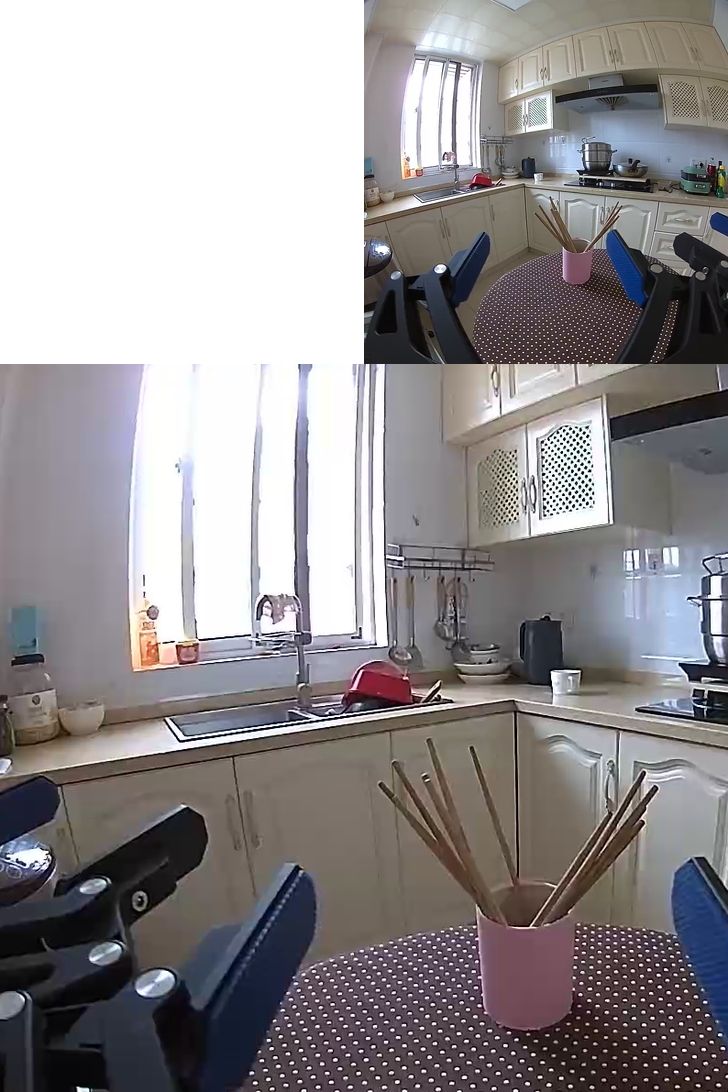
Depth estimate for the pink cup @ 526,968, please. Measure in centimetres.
39
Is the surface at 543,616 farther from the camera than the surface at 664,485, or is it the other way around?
surface at 543,616
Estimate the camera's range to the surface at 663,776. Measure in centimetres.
116
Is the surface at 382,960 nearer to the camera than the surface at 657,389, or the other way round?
surface at 382,960
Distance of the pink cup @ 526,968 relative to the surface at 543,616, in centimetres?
199
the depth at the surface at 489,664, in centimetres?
199
